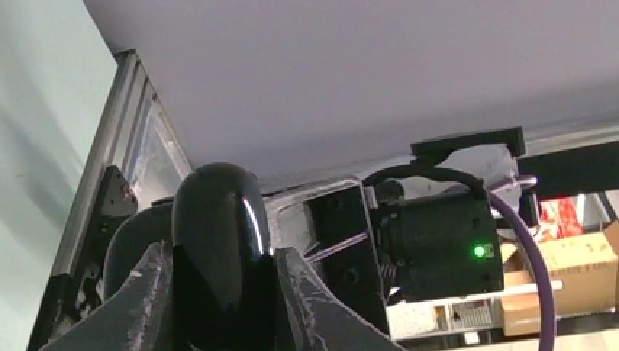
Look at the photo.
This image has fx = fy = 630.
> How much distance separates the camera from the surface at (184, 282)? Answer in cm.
14.0 cm
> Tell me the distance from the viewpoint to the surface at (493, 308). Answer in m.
4.136 m
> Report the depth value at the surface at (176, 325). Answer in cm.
13.9 cm
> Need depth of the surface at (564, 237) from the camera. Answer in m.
4.210 m
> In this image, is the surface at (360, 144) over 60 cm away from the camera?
Yes
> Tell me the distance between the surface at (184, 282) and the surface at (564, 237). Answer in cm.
440.8 cm
